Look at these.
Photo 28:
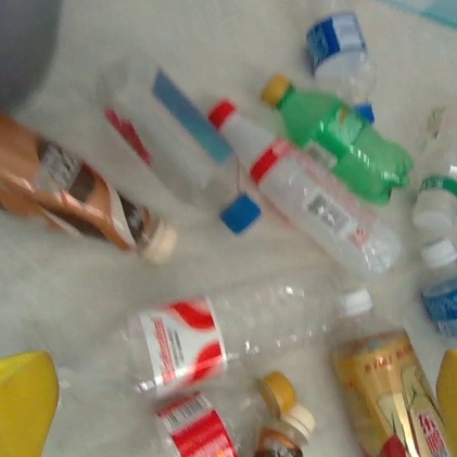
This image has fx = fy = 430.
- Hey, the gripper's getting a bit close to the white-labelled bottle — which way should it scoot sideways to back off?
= left
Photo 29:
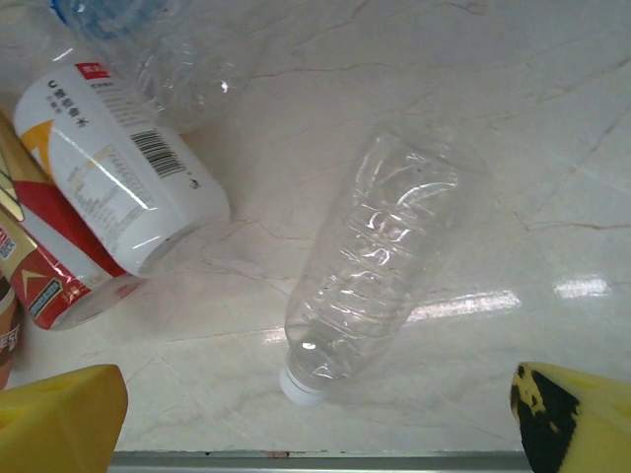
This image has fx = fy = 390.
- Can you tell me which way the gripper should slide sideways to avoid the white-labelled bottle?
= right
